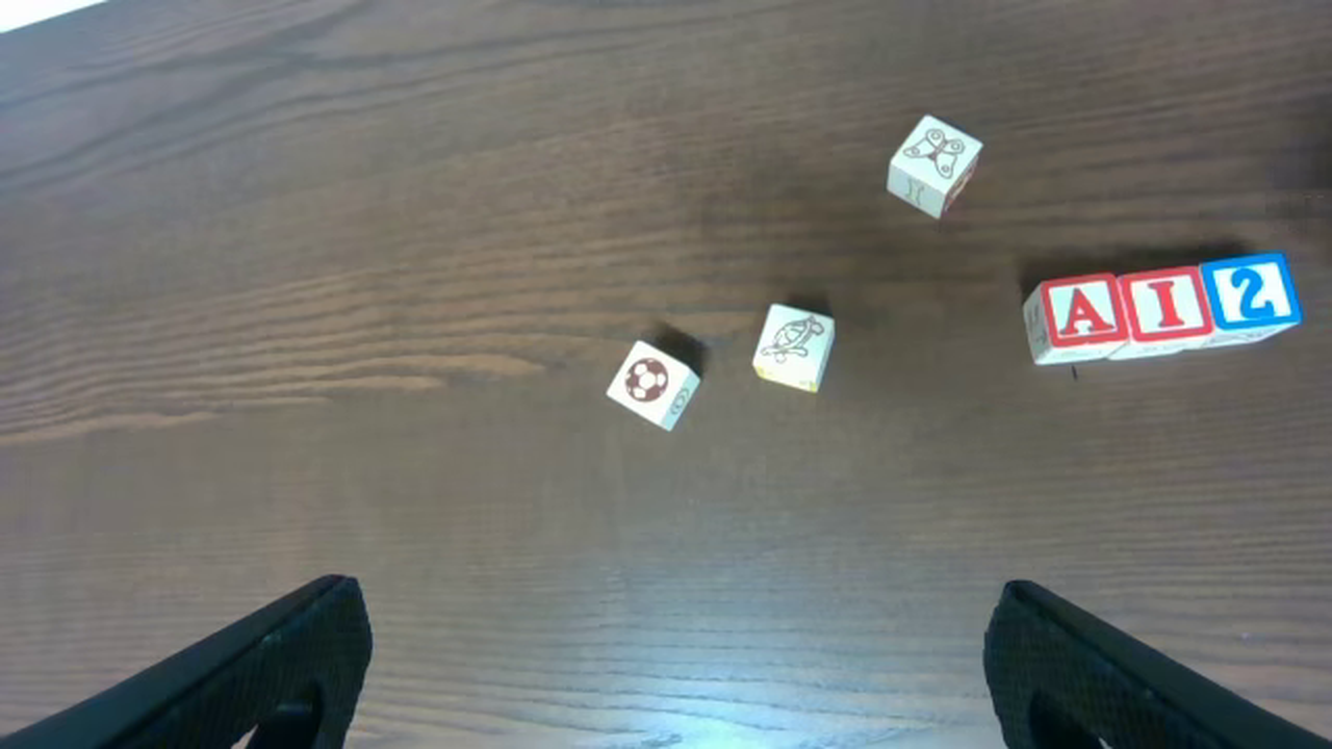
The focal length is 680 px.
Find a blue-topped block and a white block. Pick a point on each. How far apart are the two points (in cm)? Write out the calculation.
Blue-topped block: at (1251, 288), depth ≈ 26.4 cm
White block: at (654, 385), depth ≈ 31.6 cm
Offset in the image plane ≈ 24.1 cm
Depth offset = 31.6 - 26.4 = 5.2 cm
Straight-line distance = √(offset in the image plane² + depth offset²) = √(24.1² + 5.2²) = 24.7 cm
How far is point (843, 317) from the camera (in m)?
0.332
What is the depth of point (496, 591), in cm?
34.5
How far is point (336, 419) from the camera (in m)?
0.391
